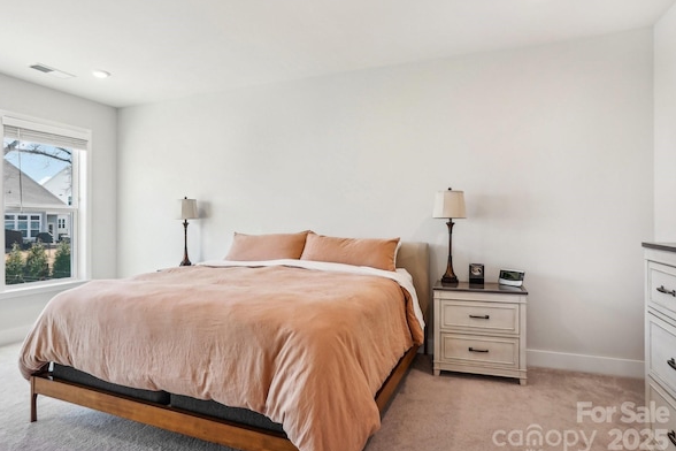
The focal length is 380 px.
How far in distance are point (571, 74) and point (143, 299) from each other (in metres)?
3.34

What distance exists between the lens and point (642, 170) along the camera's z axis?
283 cm

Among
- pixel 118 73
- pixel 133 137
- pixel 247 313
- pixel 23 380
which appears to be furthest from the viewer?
pixel 133 137

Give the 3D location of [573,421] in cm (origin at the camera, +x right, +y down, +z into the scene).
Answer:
(130, 108, 216)

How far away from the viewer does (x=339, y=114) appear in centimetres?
366

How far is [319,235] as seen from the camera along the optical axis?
360 cm

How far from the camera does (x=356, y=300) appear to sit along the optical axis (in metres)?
1.94

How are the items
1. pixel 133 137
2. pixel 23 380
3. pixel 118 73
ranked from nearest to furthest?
pixel 23 380 → pixel 118 73 → pixel 133 137

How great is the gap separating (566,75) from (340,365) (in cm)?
286

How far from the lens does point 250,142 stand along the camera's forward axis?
4006 millimetres

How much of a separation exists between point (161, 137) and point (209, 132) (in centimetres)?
69

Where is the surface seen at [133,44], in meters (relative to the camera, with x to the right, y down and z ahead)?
(-1.61, -1.43, 2.97)

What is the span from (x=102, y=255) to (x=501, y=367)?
4398 millimetres

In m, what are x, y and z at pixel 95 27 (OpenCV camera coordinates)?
(-1.73, -1.42, 2.68)

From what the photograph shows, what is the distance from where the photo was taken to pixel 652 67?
281 cm

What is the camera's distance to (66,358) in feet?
6.48

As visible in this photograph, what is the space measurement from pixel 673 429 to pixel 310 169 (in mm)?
3039

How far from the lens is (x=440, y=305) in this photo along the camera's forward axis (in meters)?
2.82

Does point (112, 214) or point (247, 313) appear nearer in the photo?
point (247, 313)

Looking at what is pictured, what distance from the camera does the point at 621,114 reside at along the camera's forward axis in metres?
2.87

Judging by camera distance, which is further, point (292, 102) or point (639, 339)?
point (292, 102)

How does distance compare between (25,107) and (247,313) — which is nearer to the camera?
(247,313)

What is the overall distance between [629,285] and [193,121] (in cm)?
433
